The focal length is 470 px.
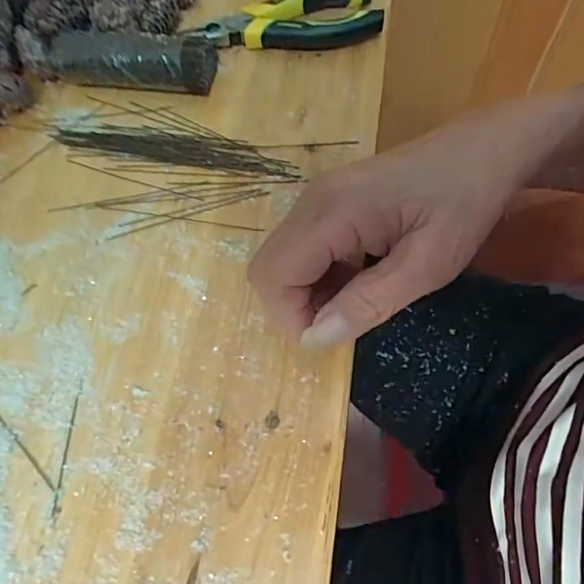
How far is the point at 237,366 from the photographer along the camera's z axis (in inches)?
9.57

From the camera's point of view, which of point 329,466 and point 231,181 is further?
point 231,181

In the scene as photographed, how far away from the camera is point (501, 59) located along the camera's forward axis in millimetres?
607

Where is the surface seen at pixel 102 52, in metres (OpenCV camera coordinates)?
(-0.127, -0.161, 0.317)

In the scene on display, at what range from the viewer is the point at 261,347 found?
247 millimetres

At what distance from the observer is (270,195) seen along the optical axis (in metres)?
0.287

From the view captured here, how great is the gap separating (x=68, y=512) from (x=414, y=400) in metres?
0.274

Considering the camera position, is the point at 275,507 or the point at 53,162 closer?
the point at 275,507

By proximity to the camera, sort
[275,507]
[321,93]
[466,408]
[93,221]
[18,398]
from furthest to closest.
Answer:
[466,408]
[321,93]
[93,221]
[18,398]
[275,507]

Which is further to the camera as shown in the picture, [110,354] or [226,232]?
[226,232]

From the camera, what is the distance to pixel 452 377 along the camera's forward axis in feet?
1.237

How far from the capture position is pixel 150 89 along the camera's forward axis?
0.324 m

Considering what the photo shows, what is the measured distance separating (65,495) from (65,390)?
0.166 ft

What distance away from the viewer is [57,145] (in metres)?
0.313

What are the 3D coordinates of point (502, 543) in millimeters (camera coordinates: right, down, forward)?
(117, 140, 263)

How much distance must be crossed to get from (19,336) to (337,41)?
0.279 m

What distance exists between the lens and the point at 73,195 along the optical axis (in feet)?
0.966

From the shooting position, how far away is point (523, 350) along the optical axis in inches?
14.16

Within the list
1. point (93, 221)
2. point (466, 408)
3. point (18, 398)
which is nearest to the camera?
point (18, 398)

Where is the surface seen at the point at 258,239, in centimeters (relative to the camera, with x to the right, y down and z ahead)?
(-1.9, -3.0, 27.5)

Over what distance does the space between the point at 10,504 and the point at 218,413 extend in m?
0.103

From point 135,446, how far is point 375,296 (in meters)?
0.138

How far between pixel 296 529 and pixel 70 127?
11.24 inches
